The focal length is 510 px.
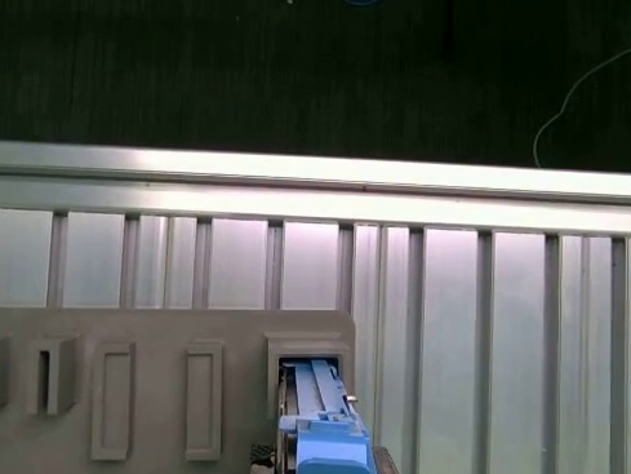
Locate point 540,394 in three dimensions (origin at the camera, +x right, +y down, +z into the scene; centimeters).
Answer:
(12.7, 8.9, 29.3)

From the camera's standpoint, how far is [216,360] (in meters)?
0.260

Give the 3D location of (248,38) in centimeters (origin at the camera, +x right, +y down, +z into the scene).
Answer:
(-14.9, -43.8, 112.2)

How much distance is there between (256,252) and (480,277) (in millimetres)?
129

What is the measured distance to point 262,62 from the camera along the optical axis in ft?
3.677

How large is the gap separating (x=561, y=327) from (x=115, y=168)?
26.7 centimetres

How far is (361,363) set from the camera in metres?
0.284

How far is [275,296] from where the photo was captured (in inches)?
11.13

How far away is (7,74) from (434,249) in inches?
44.43

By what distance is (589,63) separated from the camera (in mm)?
1199

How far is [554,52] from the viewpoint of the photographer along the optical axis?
1192mm

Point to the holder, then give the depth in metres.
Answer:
[137,329], 0.263 metres

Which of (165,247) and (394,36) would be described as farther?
(394,36)

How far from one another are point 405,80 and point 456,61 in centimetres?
12.6

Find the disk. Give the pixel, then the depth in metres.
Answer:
[329,451], 0.122 metres

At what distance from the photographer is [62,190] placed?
0.900 ft

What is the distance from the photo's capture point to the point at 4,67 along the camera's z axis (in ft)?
3.511

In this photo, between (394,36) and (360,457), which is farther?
(394,36)

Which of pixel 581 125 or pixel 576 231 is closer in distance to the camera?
pixel 576 231
